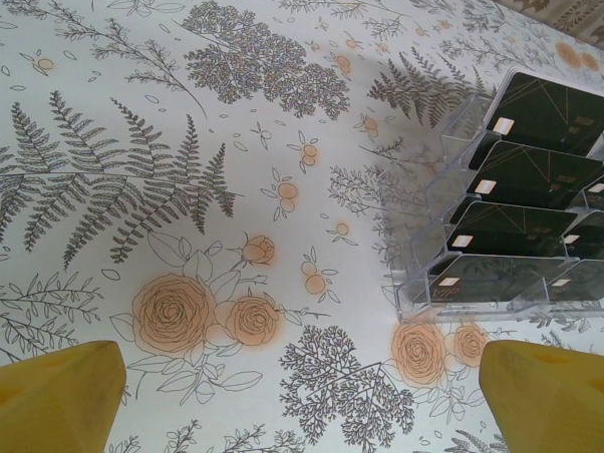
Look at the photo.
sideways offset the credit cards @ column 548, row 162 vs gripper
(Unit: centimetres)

Right by 13.1cm.

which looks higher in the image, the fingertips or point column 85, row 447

The fingertips.

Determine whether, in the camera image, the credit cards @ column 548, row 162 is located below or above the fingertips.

Above.

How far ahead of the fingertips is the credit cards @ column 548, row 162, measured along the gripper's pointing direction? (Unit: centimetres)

13.8cm.

